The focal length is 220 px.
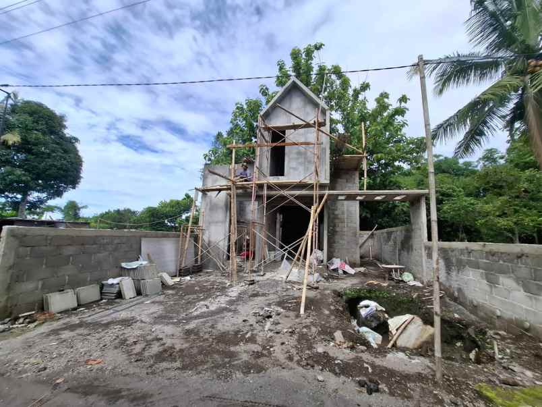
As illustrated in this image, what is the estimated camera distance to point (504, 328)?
13.7 ft

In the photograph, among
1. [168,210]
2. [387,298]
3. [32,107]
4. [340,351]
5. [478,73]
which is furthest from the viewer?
[168,210]

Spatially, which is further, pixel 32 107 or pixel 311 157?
pixel 32 107

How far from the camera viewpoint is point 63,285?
5180 mm

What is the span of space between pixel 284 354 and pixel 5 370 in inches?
147

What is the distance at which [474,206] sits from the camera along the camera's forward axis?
46.3ft

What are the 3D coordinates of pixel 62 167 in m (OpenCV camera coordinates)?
(-20.49, -3.58, 21.56)

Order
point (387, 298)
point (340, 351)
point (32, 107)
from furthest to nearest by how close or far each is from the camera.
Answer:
point (32, 107)
point (387, 298)
point (340, 351)

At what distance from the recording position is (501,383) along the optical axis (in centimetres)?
285

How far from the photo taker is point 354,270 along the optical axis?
9805 millimetres

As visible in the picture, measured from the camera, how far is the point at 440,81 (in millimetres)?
9094

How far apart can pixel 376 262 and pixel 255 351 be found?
1051 cm

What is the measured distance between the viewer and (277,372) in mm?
2891

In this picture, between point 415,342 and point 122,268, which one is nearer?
point 415,342

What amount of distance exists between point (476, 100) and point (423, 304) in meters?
7.84

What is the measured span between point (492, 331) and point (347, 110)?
15673mm

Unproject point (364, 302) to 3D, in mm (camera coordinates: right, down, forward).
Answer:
(2361, 2506, 5551)

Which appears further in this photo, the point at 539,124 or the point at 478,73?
the point at 478,73

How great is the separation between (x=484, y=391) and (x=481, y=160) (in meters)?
18.0

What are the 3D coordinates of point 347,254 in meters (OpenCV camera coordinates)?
(3.92, 2.63, 11.26)

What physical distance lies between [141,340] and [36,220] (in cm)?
727

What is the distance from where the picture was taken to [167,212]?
29438 mm

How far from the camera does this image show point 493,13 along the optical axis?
28.2ft
